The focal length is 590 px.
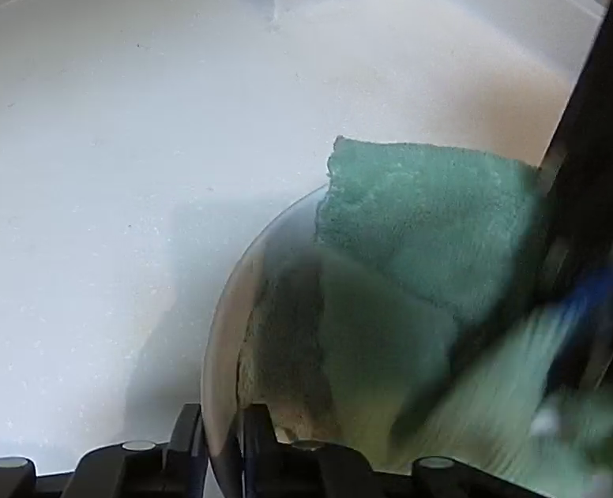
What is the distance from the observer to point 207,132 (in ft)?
0.997

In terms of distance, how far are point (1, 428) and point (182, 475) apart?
0.449 feet

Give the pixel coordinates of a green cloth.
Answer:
(418, 234)

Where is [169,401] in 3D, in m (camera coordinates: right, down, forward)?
(-0.052, 0.058, 0.214)

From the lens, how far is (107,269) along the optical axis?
0.803 feet

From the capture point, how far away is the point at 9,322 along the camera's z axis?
0.223 meters

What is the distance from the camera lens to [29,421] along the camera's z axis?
0.199m

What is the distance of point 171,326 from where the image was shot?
233 millimetres

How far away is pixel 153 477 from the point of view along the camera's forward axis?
0.321 feet

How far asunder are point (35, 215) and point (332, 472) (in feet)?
0.723

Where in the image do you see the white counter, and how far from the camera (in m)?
[7, 179], 0.270 m

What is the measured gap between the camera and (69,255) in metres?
0.247

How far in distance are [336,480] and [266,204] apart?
19.9 cm

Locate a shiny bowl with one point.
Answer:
(228,313)

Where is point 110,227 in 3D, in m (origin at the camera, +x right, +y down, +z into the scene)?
(-0.089, -0.010, 0.258)

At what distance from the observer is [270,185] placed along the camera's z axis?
0.286 m
